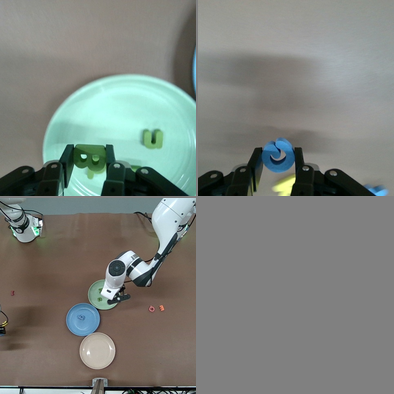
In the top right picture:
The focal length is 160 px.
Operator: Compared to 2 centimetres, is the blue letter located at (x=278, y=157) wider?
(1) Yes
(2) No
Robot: (1) Yes
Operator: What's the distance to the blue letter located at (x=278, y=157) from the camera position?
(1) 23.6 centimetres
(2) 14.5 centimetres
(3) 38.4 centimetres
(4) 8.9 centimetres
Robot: (2) 14.5 centimetres
